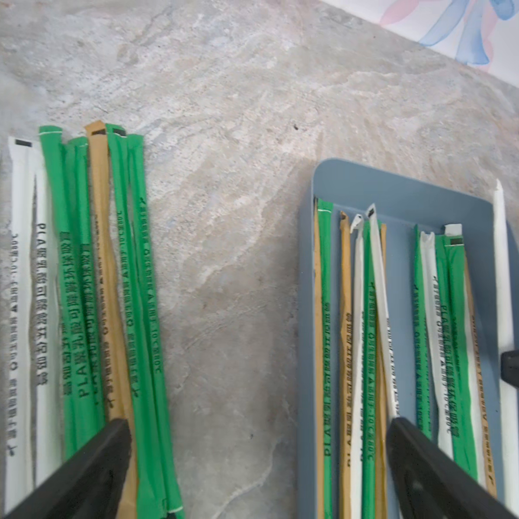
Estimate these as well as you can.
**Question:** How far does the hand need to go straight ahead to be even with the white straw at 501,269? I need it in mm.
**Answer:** 105mm

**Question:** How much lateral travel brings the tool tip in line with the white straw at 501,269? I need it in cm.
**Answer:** 15.6cm right

